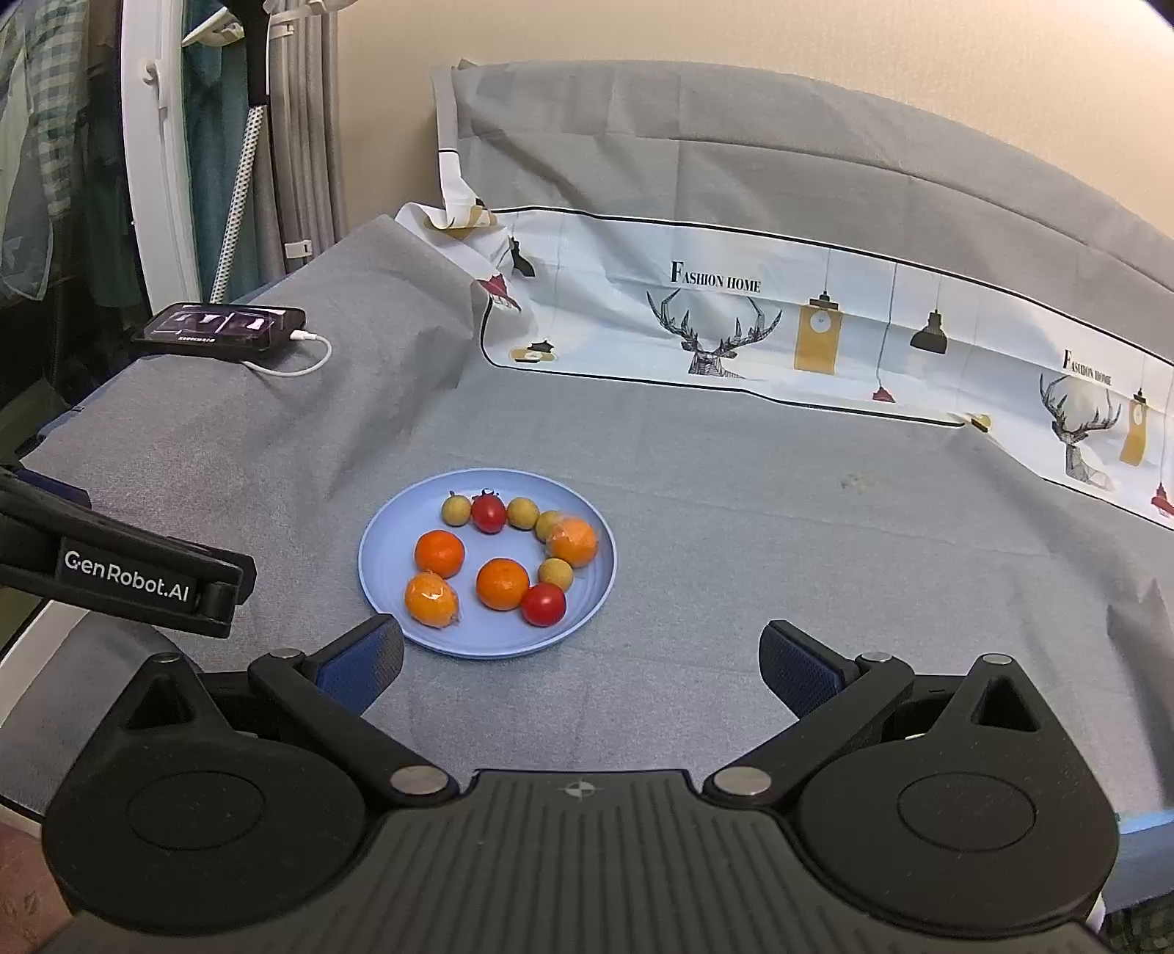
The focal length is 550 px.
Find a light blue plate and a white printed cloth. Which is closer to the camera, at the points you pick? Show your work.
Light blue plate: pixel (382, 588), depth ≈ 39.0 cm
White printed cloth: pixel (808, 323), depth ≈ 69.4 cm
Depths: 39.0 < 69.4
Answer: light blue plate
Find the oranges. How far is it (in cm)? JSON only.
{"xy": [431, 599], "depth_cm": 36.2}
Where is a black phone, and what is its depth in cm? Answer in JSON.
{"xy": [221, 329], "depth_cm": 37.3}
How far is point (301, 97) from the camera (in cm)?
70.7
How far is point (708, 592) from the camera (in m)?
0.43
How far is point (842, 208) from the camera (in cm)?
60.3
